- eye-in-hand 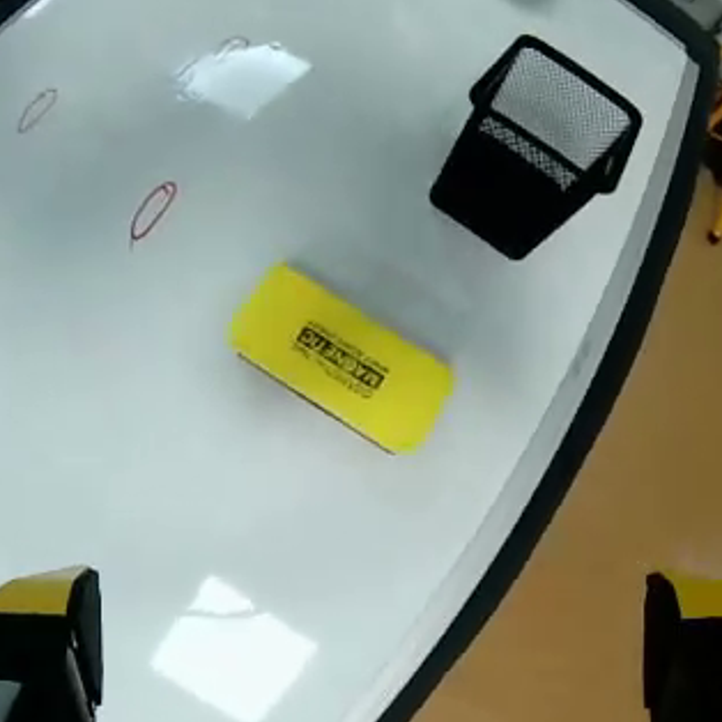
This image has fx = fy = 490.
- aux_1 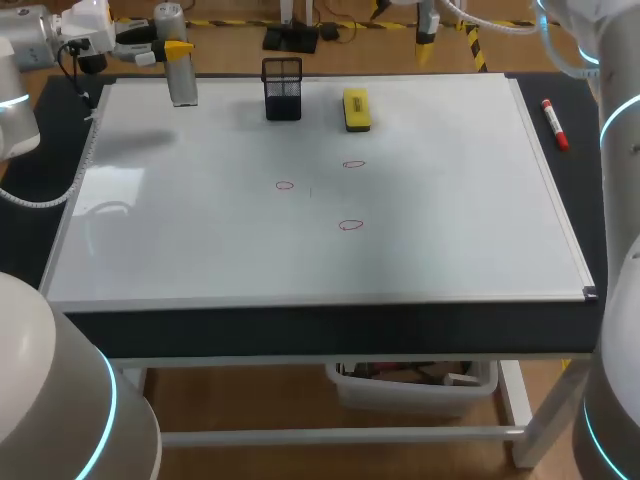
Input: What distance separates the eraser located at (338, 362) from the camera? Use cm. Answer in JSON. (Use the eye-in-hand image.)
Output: {"value_cm": 23.2}
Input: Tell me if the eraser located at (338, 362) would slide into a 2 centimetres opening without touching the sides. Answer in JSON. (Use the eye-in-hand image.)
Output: {"value": false}
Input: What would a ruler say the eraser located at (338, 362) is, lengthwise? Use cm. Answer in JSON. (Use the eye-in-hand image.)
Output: {"value_cm": 11.1}
